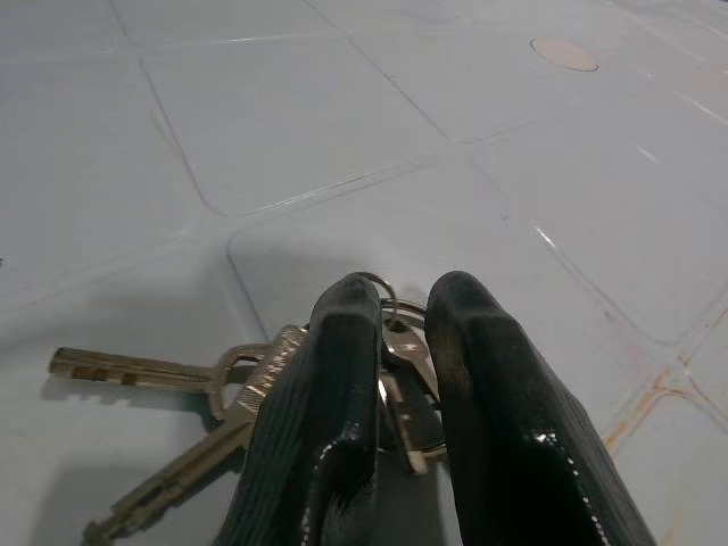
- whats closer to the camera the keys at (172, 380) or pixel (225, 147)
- The keys at (172, 380) is closer to the camera.
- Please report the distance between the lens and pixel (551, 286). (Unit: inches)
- Roughly 6 inches from the viewpoint.
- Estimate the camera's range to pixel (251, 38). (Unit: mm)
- Its depth is about 224 millimetres.
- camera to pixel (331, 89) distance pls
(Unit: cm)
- 21 centimetres.
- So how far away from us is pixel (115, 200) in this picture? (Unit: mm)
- 134 millimetres, roughly.
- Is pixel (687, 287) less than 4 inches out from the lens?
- no
